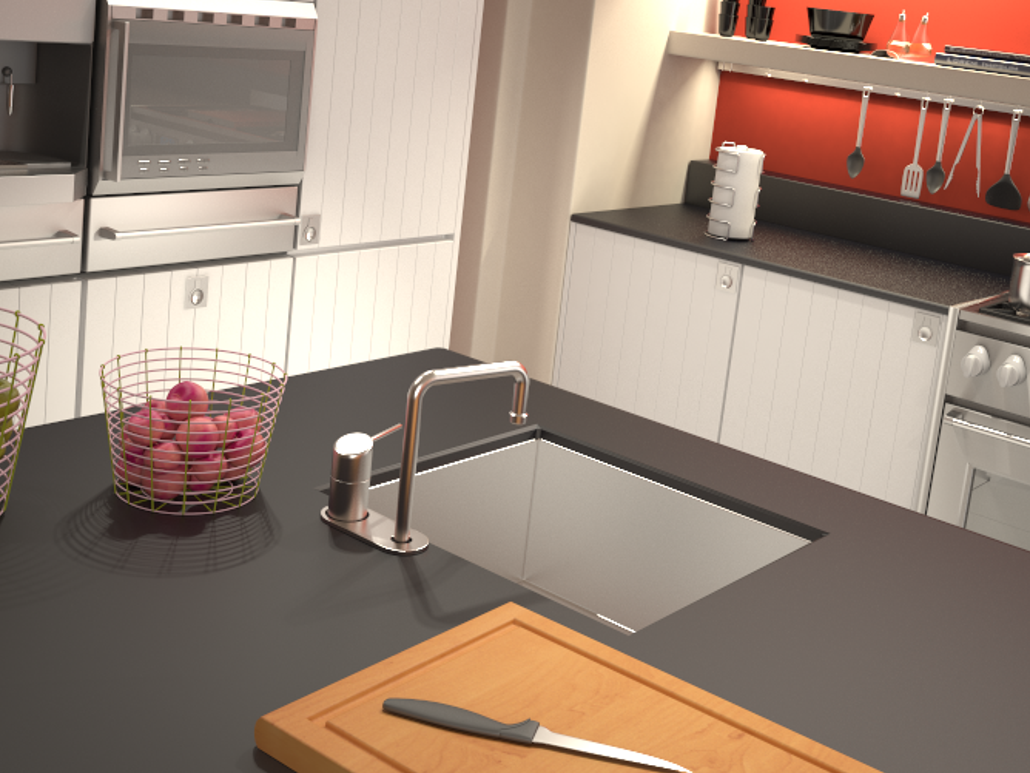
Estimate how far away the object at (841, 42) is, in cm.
469.2
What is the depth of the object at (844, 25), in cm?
468.2
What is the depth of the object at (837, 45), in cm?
469.5
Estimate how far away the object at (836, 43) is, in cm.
469.3
